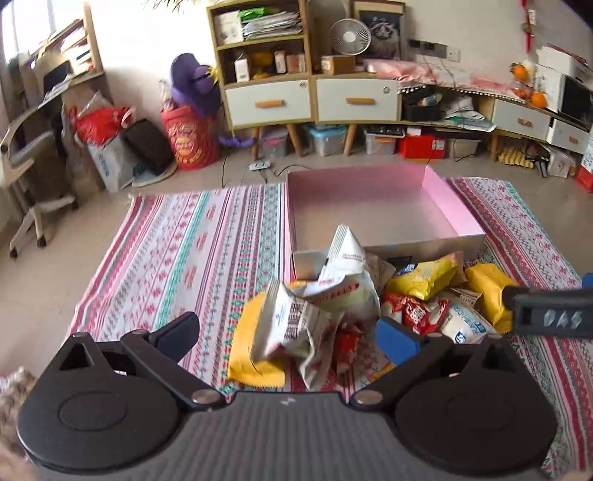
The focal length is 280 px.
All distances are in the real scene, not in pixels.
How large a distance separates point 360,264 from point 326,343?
8.2 cm

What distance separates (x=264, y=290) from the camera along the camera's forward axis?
330 mm

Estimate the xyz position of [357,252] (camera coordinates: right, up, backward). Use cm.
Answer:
(6.7, 0.0, -26.4)

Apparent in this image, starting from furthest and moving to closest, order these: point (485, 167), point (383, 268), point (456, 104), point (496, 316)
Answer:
point (485, 167), point (456, 104), point (383, 268), point (496, 316)

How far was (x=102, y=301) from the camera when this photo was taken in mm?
325

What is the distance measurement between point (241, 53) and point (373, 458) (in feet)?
4.428

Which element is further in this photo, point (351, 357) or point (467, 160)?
point (467, 160)

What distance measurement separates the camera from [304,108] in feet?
3.603

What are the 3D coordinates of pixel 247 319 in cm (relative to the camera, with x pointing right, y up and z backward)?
(-3.9, -6.4, -26.2)

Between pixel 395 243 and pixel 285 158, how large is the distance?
111.1 cm

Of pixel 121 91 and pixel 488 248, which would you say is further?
pixel 121 91

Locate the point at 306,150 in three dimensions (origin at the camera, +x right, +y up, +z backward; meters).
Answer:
(0.091, 0.521, -1.322)

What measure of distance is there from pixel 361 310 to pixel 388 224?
0.190 metres

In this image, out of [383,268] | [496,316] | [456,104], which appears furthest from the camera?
[456,104]

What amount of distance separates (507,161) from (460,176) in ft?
1.620

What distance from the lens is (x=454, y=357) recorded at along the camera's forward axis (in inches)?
3.10

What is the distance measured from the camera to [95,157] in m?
1.184

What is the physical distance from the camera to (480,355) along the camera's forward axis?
6.9 cm

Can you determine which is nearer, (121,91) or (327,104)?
(327,104)

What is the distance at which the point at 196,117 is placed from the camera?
1173 millimetres

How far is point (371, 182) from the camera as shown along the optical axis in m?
0.453

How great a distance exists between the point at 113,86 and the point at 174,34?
521 mm

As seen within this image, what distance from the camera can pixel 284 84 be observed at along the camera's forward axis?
1019 mm
